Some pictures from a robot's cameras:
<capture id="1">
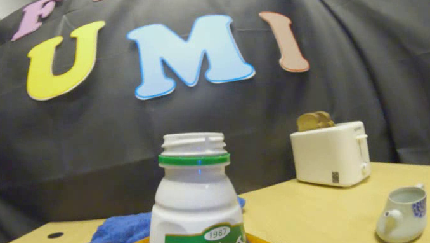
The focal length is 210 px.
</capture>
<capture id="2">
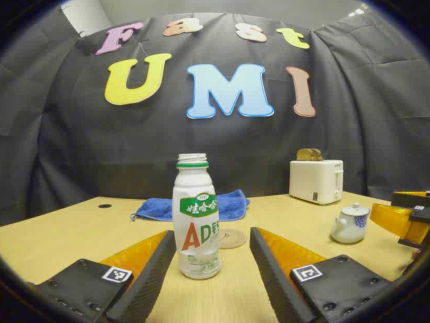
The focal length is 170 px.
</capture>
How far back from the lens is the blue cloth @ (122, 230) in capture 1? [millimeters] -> 344 mm.
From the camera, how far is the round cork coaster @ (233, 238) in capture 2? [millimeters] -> Close to 334 mm.
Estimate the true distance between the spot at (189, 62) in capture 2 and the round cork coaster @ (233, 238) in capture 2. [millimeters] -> Just about 826 mm.
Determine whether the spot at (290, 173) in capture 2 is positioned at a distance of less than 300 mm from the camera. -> no
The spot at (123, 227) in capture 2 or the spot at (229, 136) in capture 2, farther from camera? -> That would be the spot at (229, 136) in capture 2.
